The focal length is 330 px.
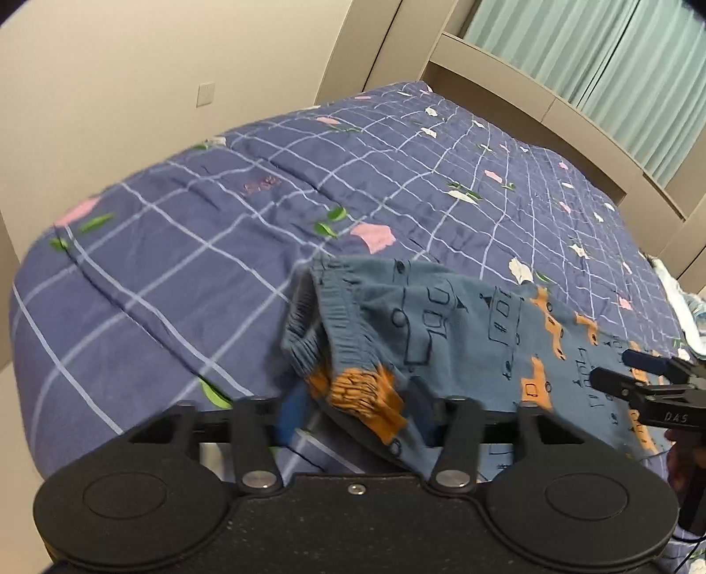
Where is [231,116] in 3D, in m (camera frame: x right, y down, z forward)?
(-0.551, -0.827, 1.204)

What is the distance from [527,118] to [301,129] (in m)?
1.71

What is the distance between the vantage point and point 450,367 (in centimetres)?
20.3

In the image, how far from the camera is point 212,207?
0.25 metres

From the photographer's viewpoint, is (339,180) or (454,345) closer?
(454,345)

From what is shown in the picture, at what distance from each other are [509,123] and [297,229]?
73.82 inches

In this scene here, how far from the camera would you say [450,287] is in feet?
0.72

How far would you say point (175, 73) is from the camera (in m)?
0.80

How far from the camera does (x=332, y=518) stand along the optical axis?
4.8 cm

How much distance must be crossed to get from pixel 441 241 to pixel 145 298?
28.9cm

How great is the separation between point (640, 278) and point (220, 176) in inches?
36.53

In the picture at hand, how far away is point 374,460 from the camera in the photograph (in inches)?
6.80

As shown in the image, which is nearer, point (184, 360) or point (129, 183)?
point (184, 360)

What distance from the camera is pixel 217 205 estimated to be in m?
0.26

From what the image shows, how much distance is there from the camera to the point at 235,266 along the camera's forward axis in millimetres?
222

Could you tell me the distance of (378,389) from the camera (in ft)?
0.52

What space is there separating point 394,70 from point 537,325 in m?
1.80

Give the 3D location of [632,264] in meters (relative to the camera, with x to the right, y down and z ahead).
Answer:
(0.740, -0.111, 0.656)

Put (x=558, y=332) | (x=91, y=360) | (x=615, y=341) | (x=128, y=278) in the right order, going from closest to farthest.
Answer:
(x=91, y=360) → (x=128, y=278) → (x=558, y=332) → (x=615, y=341)

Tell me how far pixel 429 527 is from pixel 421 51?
6.445 ft

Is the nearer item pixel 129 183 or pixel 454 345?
pixel 454 345

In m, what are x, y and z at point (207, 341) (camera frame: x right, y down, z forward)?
(-0.088, 0.021, 0.180)

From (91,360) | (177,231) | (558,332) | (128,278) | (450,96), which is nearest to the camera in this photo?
(91,360)
